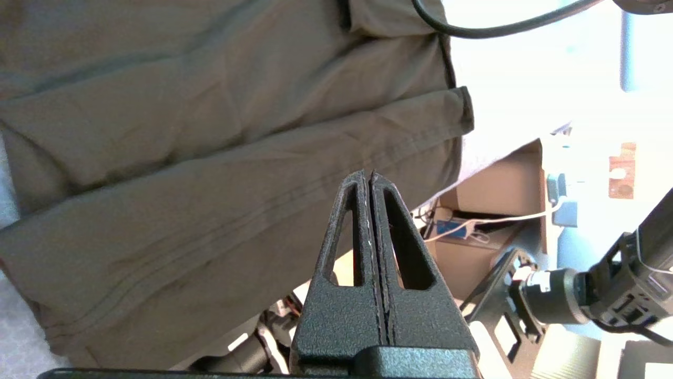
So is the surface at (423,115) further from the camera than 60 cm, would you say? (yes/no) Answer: No.
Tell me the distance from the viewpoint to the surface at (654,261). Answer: I'd estimate 38.1 cm.
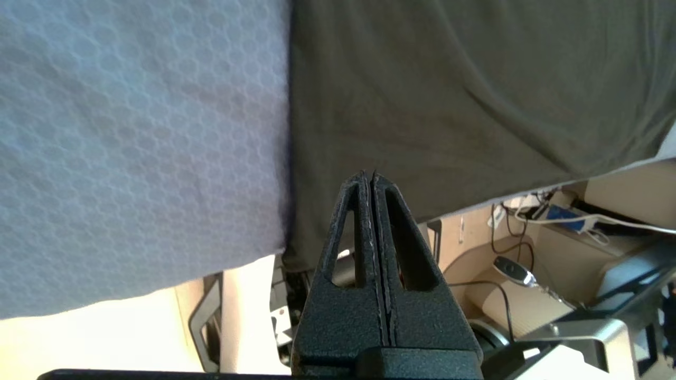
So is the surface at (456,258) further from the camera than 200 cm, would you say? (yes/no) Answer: No.
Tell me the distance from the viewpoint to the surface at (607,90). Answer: I'd estimate 30.5 cm.
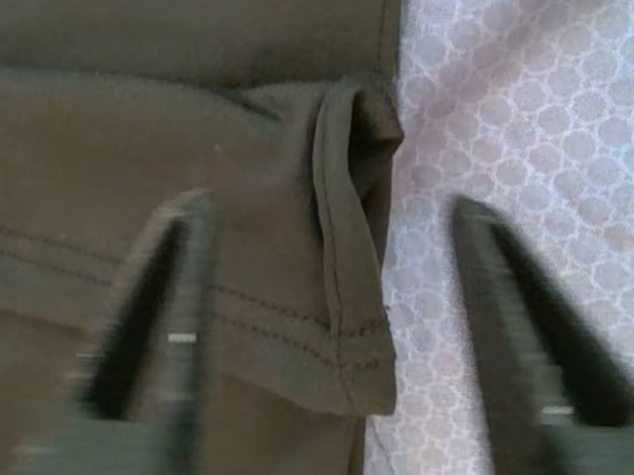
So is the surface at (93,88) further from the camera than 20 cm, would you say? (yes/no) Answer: No.
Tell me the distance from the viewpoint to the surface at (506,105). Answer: I'd estimate 15.9 cm.
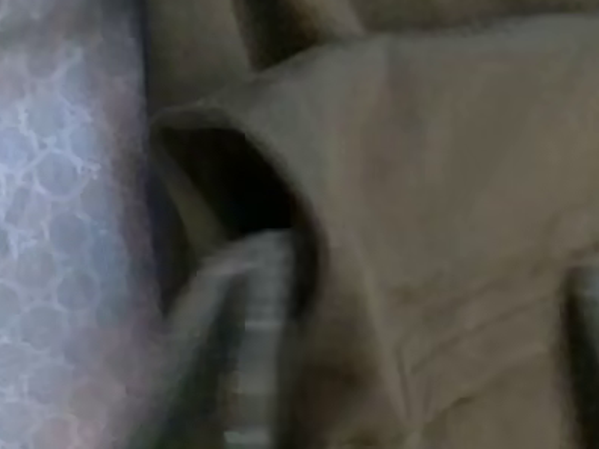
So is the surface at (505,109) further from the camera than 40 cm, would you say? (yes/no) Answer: No.
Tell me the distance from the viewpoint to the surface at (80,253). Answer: I'd estimate 15.2 cm.
